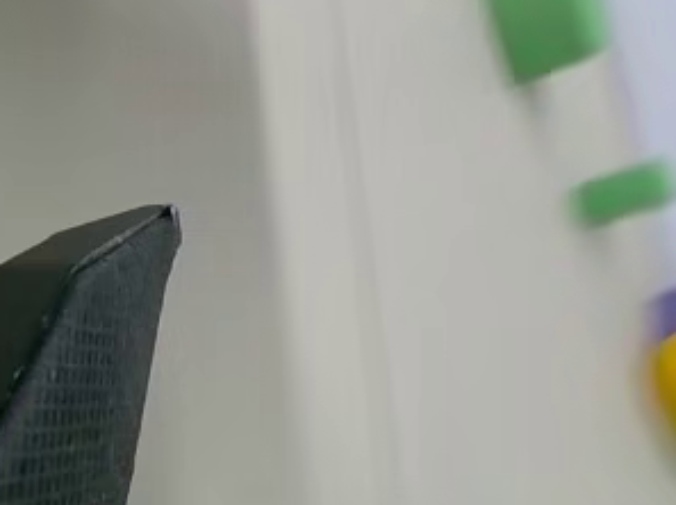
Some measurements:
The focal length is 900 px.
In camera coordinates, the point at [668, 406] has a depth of 475 millimetres.
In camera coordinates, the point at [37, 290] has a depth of 74 millimetres.
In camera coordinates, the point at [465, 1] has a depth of 385 millimetres.
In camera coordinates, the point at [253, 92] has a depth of 214 millimetres.
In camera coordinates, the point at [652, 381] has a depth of 482 millimetres.
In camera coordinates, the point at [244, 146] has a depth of 205 millimetres.
